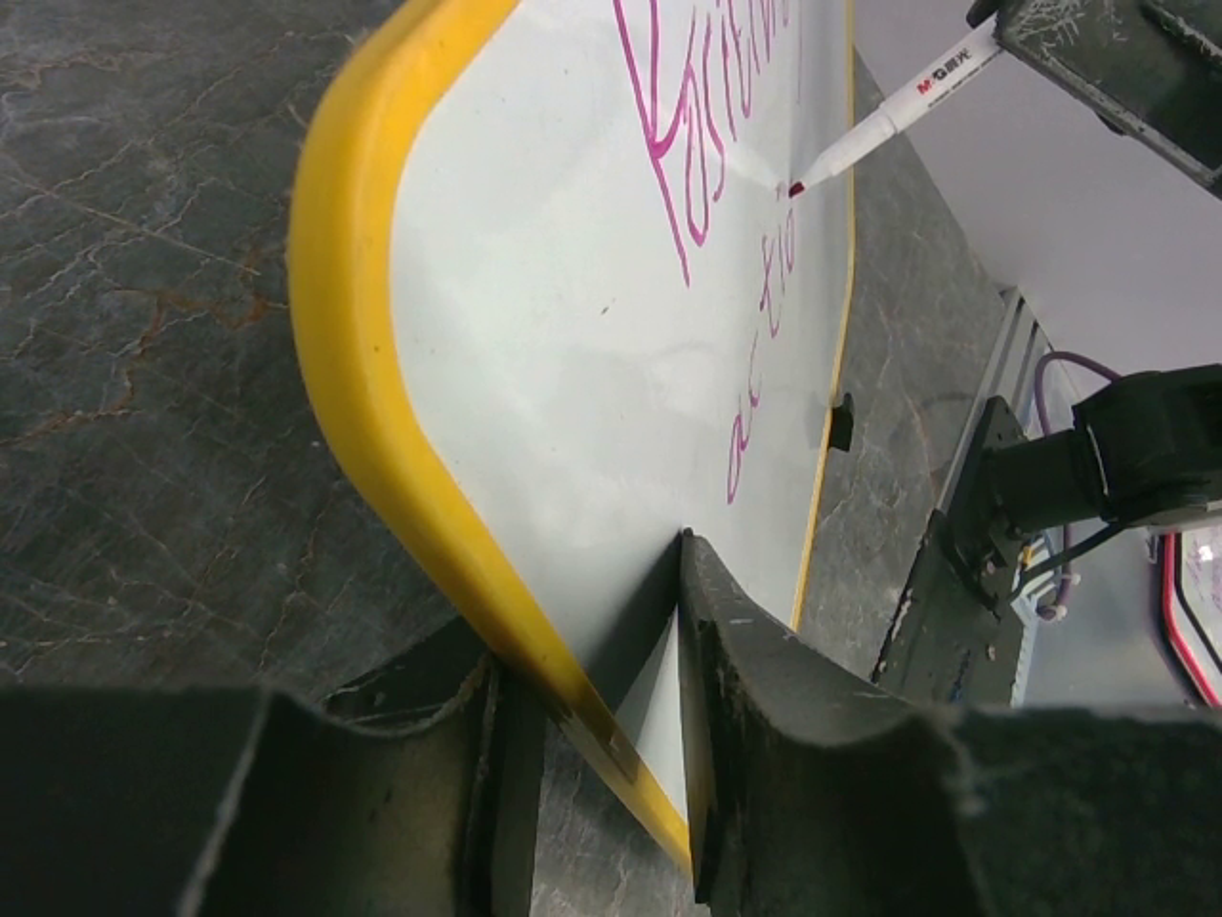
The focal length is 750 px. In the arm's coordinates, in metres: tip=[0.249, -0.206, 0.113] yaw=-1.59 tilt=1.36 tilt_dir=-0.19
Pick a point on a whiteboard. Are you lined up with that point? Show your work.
Whiteboard: at (617, 304)
Where the gripper would land if lowered straight down: (611, 558)
Gap right in the image ≈ -0.033 m
Gap up in the image ≈ 0.020 m
Image right, in the arm's axes = (cos(yaw), sin(yaw)) = (cos(-1.59), sin(-1.59)) = (-0.019, -1.000)
Image up, in the arm's axes = (-sin(yaw), cos(yaw)) = (1.000, -0.019)
Move = gap right · image right + gap up · image up = -0.033 · (-0.019, -1.000) + 0.020 · (1.000, -0.019) = (0.021, 0.033) m
Target = tip + move = (0.249, -0.206) + (0.021, 0.033) = (0.270, -0.173) m
Distance to move = √(0.021² + 0.033²) = 0.039 m
Lined up (within 0.02 m)? 0.039 ≥ 0.02, so no
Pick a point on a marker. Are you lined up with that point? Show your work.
Marker: at (978, 48)
Where the gripper would land if lowered straight down: (611, 558)
Gap right in the image ≈ 0.073 m
Gap up in the image ≈ 0.140 m
Image right, in the arm's axes = (cos(yaw), sin(yaw)) = (cos(-1.59), sin(-1.59)) = (-0.019, -1.000)
Image up, in the arm's axes = (-sin(yaw), cos(yaw)) = (1.000, -0.019)
Move = gap right · image right + gap up · image up = 0.073 · (-0.019, -1.000) + 0.140 · (1.000, -0.019) = (0.139, -0.076) m
Target = tip + move = (0.249, -0.206) + (0.139, -0.076) = (0.388, -0.282) m
Distance to move = √(0.139² + (-0.076)²) = 0.158 m
Lined up (within 0.02 m)? 0.158 ≥ 0.02, so no
